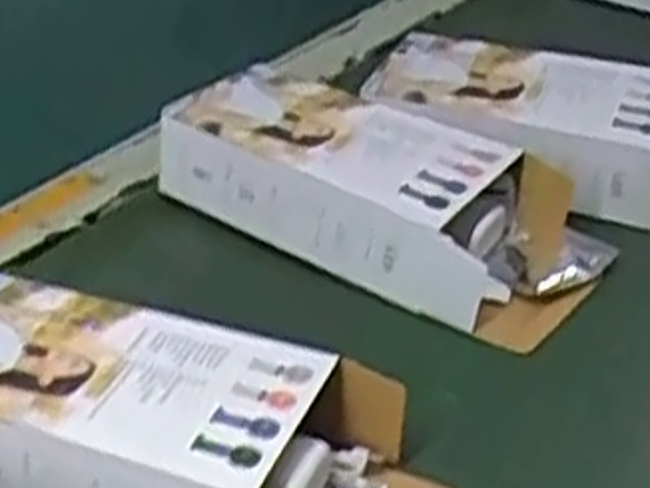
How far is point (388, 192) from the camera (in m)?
0.711
